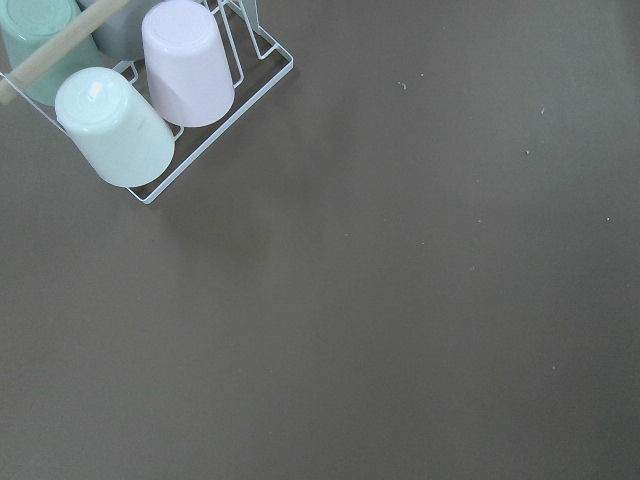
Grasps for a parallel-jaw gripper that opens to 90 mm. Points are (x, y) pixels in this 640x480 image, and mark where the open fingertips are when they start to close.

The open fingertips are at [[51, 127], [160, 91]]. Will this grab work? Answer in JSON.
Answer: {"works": true}

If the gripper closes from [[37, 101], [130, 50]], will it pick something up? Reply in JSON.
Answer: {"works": false, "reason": "slips"}

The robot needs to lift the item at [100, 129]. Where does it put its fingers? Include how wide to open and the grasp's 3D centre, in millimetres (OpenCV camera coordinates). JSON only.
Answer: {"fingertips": [[61, 152], [157, 91]], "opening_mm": 89, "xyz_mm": [-168, -97, 371]}

